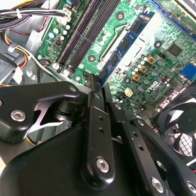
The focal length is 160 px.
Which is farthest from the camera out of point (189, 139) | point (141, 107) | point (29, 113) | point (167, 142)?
point (141, 107)

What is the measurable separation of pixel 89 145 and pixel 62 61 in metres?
0.21

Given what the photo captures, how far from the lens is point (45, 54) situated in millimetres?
256

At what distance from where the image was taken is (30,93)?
88 millimetres

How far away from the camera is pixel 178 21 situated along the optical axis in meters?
0.22

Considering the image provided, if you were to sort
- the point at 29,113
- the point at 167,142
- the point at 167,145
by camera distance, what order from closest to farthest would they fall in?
the point at 29,113 → the point at 167,145 → the point at 167,142

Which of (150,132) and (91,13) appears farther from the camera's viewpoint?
(91,13)

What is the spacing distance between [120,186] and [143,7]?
236mm

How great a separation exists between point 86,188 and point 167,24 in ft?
0.84

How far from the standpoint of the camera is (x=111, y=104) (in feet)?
0.42

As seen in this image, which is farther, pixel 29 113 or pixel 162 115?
pixel 162 115

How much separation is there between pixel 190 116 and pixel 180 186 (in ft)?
0.53

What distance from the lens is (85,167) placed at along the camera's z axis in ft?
0.21

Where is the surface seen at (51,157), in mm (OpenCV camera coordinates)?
(-19, 24, 65)

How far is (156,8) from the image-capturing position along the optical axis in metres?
0.22

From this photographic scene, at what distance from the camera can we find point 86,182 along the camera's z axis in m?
0.06

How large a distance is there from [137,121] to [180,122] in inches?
5.39

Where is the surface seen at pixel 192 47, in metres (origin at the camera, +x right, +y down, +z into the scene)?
(0.149, -0.081, 0.266)

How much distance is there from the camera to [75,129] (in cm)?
8.8

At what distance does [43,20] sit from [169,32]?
0.19 m

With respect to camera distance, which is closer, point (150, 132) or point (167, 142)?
point (150, 132)

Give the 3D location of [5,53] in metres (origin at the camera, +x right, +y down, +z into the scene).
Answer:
(-0.136, -0.065, 0.226)

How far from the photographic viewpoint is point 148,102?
0.32 meters
